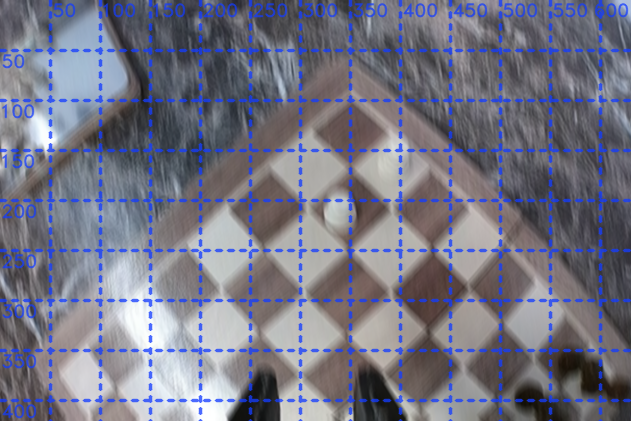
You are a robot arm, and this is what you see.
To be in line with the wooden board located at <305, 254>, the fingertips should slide 0.6 centimeters to the left.
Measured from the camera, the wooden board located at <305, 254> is 17.8 centimeters away.
